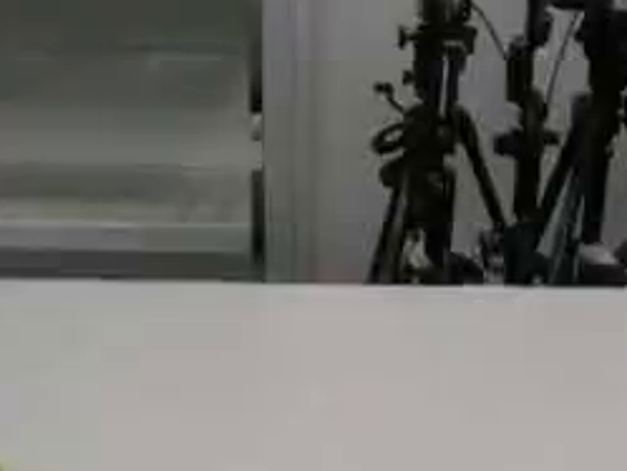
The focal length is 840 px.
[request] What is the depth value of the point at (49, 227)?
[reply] Approximately 46.8 in.
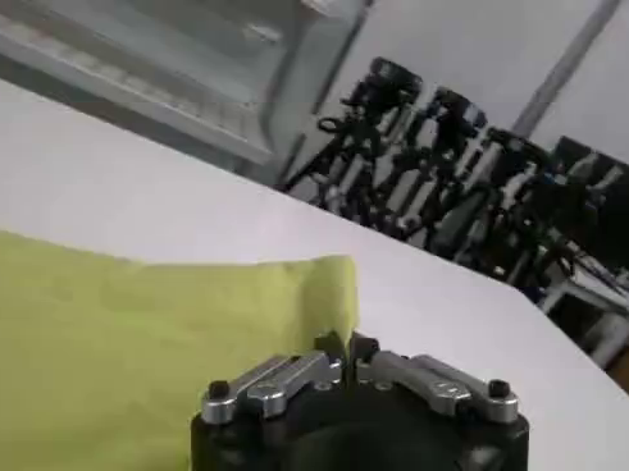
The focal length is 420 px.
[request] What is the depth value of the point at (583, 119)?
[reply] Approximately 73.8 in.
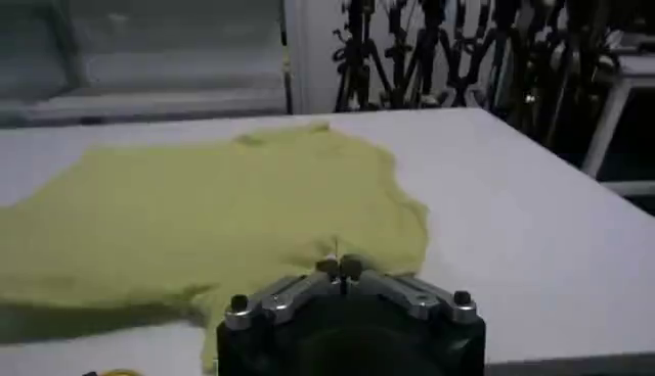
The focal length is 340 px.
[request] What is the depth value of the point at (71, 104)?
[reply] Approximately 45.4 in.
